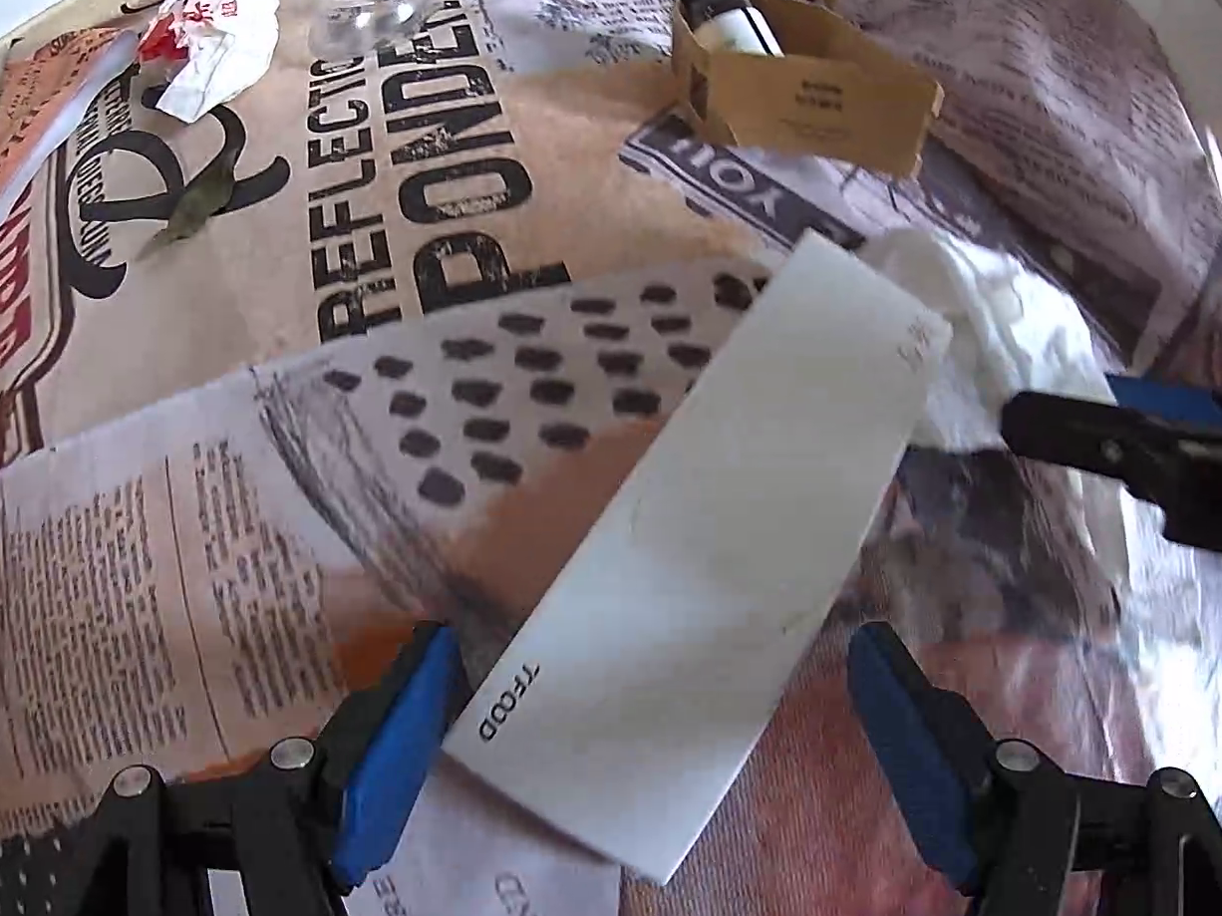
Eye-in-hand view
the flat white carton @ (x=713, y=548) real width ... 4.6 cm.
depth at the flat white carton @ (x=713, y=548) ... 11.2 cm.
